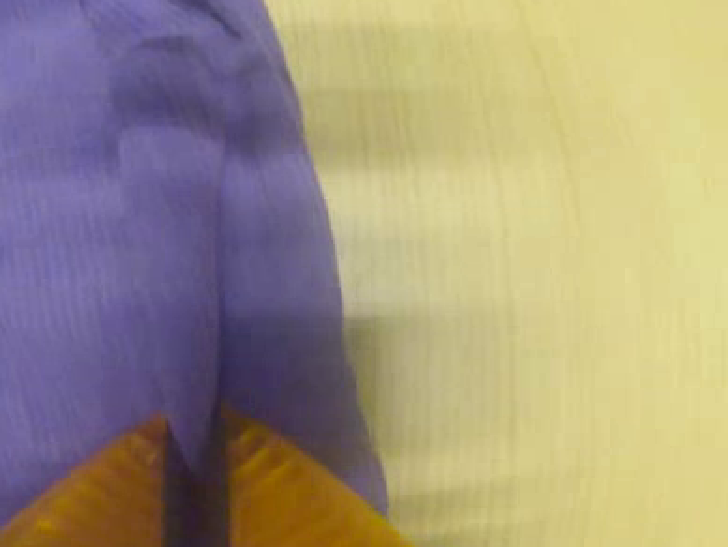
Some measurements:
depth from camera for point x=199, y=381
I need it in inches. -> Around 5.4 in.
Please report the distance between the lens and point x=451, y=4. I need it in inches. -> Around 7.0 in.
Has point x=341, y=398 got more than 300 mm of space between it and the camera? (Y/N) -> N.
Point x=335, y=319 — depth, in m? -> Around 0.151 m.
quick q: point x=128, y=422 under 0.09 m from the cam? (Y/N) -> N.
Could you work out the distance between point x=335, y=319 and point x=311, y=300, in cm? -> Around 0.8 cm.
